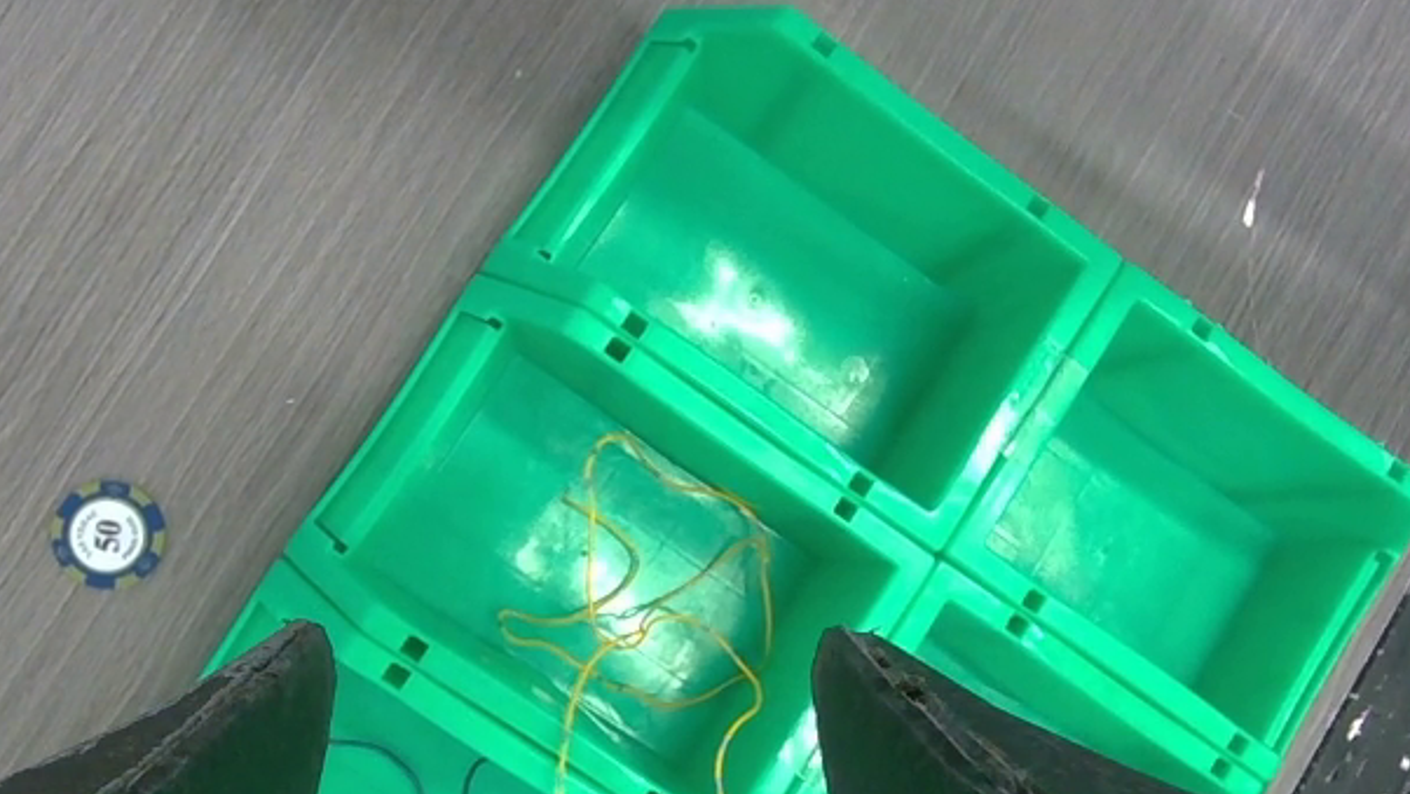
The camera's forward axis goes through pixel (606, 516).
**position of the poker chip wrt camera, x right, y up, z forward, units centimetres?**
-18.5, -0.4, 37.2

